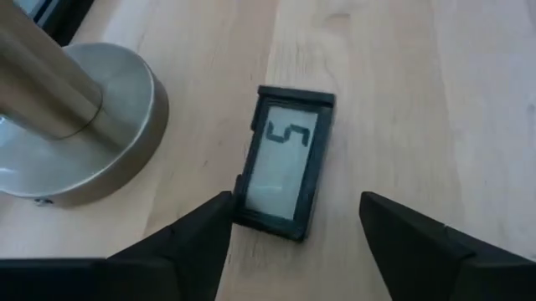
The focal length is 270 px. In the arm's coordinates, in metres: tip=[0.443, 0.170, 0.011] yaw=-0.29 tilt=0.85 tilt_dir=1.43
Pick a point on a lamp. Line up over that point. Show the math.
Lamp: pixel (58, 125)
Spot straight below the gripper: (295, 200)
Error right in the image ≈ -0.109 m
Error up in the image ≈ 0.037 m
Image right, in the arm's axes = (cos(yaw), sin(yaw)) = (cos(-0.29), sin(-0.29)) = (0.958, -0.286)
Image up, in the arm's axes = (-sin(yaw), cos(yaw)) = (0.286, 0.958)
Move = error right × image right + error up × image up = -0.109 × (0.958, -0.286) + 0.037 × (0.286, 0.958) = (-0.094, 0.067) m
Goal = tip + move = (0.443, 0.170) + (-0.094, 0.067) = (0.349, 0.237) m
Length of the move = √((-0.094)² + 0.067²) = 0.115 m
Lined up before moving (within 0.02 m)? 0.115 ≥ 0.02, so no
